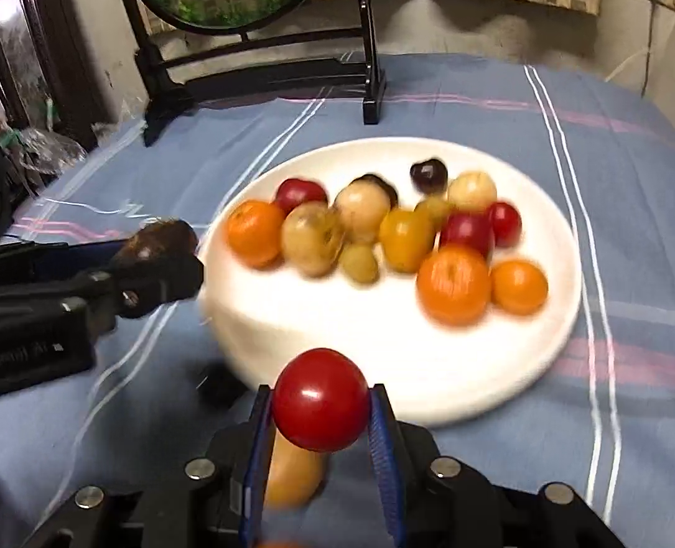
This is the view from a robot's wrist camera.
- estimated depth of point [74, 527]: 5cm
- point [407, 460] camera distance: 8cm
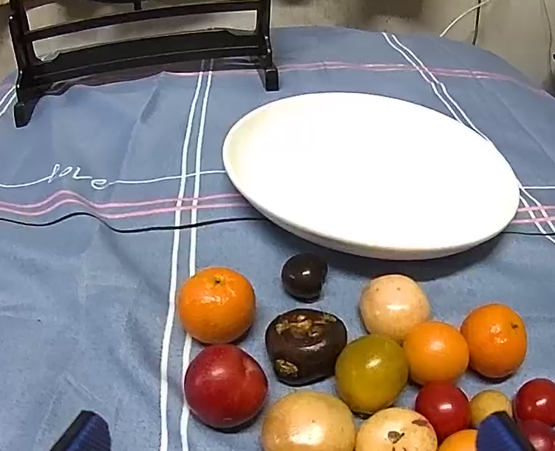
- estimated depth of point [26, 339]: 26cm
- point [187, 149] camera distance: 44cm
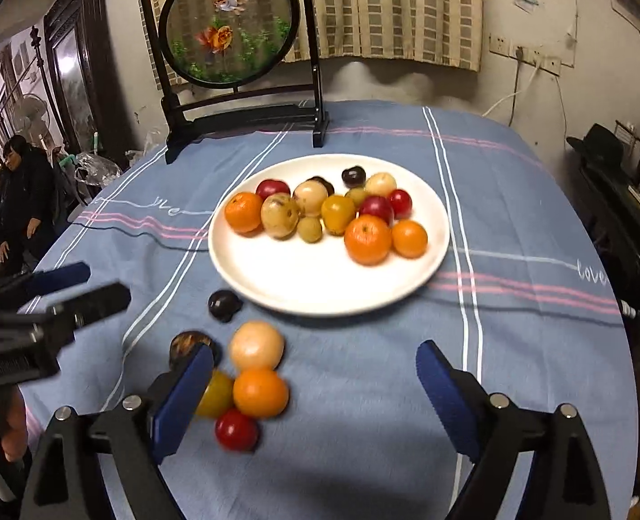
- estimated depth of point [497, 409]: 6cm
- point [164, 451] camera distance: 6cm
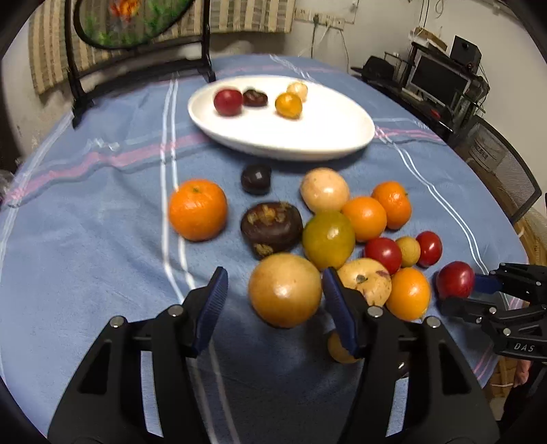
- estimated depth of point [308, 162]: 23cm
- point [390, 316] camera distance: 7cm
